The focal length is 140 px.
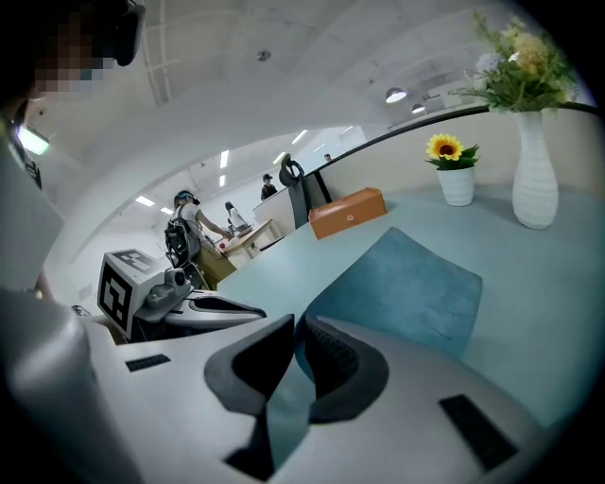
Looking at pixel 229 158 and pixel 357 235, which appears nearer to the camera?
pixel 357 235

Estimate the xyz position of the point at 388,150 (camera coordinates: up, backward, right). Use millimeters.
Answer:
(398, -477, 368)

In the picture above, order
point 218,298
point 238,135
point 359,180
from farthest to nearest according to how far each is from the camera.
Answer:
point 238,135 → point 359,180 → point 218,298

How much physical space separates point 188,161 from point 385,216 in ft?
8.391

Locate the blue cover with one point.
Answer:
[407, 288]

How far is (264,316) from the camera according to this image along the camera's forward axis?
5.66 inches

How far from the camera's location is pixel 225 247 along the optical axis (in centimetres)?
149.7

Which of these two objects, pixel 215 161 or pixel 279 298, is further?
pixel 215 161

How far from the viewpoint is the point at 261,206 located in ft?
6.297

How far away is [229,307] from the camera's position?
161mm

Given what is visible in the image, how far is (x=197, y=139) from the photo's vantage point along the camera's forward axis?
1600mm

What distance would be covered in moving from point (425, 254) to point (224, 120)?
9.705 ft

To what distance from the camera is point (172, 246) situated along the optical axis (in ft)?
3.216

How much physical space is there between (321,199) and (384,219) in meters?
0.630

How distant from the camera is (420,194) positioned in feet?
1.352

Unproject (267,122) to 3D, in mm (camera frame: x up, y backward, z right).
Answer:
(2273, -2115, -606)

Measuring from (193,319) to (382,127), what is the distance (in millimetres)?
6279

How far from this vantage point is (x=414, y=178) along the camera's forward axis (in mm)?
461
